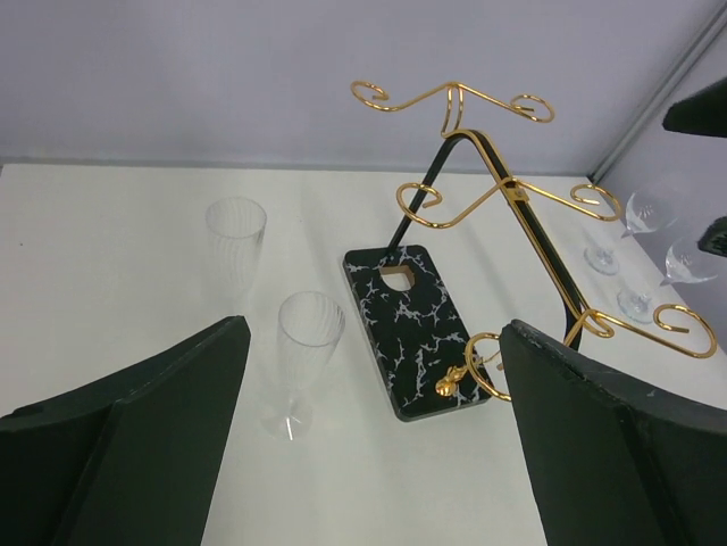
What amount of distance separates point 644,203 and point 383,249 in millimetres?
638

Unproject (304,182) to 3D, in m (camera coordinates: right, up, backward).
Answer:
(-0.111, 0.158, -0.769)

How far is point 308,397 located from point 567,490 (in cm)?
45.9

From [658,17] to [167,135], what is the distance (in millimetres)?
861

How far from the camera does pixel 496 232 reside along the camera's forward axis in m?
0.81

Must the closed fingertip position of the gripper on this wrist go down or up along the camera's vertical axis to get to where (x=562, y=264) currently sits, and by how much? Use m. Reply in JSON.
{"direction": "up", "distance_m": 0.027}

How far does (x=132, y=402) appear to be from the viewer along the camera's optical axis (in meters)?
0.08

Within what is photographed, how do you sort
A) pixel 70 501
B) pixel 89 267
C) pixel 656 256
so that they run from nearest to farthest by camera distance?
pixel 70 501 < pixel 89 267 < pixel 656 256

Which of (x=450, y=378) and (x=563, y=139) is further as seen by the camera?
(x=563, y=139)

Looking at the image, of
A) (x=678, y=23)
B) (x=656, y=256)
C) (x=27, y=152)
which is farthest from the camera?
(x=656, y=256)

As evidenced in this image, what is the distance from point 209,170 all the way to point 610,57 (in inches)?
29.40

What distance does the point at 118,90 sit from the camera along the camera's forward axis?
2.084 ft

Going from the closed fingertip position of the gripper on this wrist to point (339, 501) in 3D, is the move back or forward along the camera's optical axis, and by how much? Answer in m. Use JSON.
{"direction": "forward", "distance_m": 0.318}

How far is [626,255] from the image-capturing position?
0.86 meters

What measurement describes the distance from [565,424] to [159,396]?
88 millimetres

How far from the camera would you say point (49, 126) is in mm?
650

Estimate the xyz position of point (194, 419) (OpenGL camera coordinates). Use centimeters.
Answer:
(-4.3, -3.6, -10.8)

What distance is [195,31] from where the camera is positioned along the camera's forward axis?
1.969ft

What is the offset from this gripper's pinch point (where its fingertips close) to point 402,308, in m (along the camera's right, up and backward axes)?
(0.046, -0.030, -0.475)

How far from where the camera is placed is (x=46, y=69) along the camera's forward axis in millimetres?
590

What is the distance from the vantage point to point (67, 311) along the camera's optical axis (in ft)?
1.73

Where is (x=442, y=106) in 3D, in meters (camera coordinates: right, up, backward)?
(0.132, 0.303, -0.801)

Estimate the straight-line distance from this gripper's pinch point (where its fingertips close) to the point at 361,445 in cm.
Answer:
40.3

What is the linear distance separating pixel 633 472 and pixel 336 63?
718 millimetres

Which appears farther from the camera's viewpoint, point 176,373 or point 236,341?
point 236,341

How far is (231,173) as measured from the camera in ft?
2.43

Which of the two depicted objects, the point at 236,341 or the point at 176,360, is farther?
the point at 236,341
